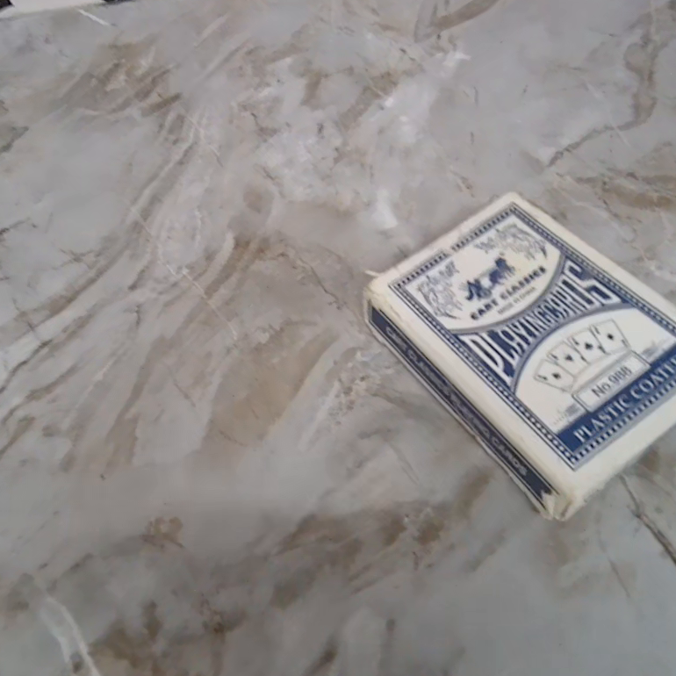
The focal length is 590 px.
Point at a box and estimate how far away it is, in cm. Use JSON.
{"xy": [562, 360], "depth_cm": 17.4}
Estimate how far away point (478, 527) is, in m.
0.17
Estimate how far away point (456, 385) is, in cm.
17.8
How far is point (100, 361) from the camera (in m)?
0.23
